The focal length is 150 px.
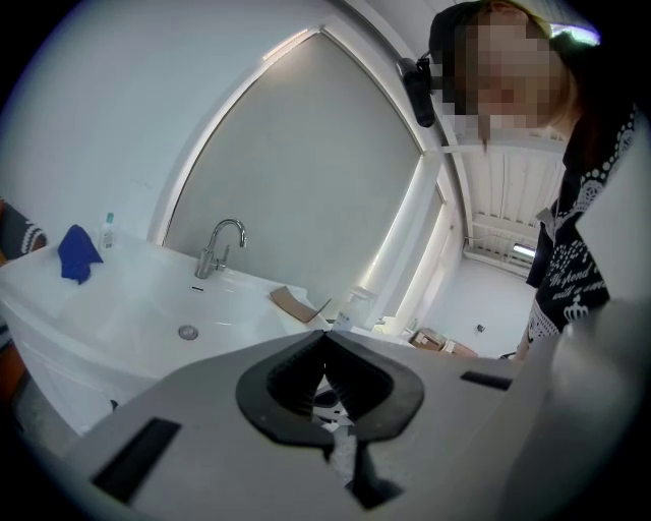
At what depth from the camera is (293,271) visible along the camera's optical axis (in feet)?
3.31

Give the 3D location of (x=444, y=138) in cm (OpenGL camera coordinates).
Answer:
(142.6, 140.9, -125.3)

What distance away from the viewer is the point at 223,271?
554 millimetres

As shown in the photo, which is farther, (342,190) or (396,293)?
(396,293)

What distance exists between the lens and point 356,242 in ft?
4.12

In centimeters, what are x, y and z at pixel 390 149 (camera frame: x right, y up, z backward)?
(59.8, 97.8, -114.5)

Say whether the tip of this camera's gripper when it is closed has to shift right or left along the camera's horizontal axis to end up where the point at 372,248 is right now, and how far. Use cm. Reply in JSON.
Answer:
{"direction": "right", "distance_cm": 45.5}

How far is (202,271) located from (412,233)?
1.67 metres

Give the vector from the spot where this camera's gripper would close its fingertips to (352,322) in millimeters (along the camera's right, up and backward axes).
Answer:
(80, -146, -335)

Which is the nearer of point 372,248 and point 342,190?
point 342,190

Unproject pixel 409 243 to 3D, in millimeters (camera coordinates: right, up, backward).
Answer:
(869, 139, -1430)

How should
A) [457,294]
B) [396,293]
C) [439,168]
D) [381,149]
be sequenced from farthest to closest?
[457,294] > [396,293] > [439,168] > [381,149]

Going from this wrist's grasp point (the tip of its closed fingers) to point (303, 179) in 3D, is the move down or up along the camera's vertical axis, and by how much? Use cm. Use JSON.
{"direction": "up", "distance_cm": 51.7}

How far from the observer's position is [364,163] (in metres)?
1.05

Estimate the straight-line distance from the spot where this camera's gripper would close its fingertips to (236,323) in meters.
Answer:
0.60

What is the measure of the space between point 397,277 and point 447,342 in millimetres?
2079

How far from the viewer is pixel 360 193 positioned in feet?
3.68

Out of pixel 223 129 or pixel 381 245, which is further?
pixel 381 245

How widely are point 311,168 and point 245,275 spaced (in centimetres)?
71.5

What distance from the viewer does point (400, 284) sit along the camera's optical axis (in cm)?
193.3

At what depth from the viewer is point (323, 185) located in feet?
3.07

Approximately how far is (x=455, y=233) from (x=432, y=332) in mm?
2012

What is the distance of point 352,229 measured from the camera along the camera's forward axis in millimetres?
1189

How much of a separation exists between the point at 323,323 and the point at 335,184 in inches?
33.62

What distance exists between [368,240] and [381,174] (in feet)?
1.96

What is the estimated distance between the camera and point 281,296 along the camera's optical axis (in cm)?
67.7

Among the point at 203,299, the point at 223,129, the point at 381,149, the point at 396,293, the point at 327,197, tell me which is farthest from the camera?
the point at 396,293
